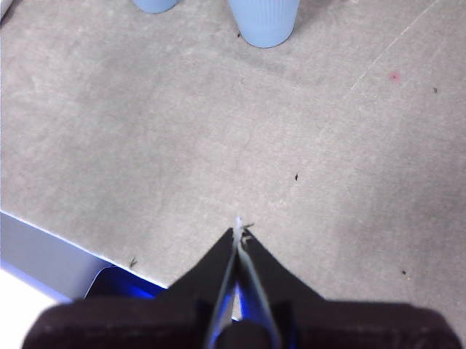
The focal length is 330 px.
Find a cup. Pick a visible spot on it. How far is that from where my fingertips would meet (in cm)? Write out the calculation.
Where the fingertips would meet: pixel (238, 236), depth ≈ 13.4 cm
Cup: pixel (264, 21), depth ≈ 28.6 cm
Forward = object depth − fingertip depth = 28.6 − 13.4 = 15.2 cm
Right of the fingertips ≈ 2.3 cm
Down from the fingertips ≈ -15.8 cm
Distance = √(forward² + right² + down²) = √(15.2² + 2.3² + (-15.8)²) = 22.0 cm
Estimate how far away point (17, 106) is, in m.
0.358
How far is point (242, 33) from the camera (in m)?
0.332
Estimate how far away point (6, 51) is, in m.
0.382
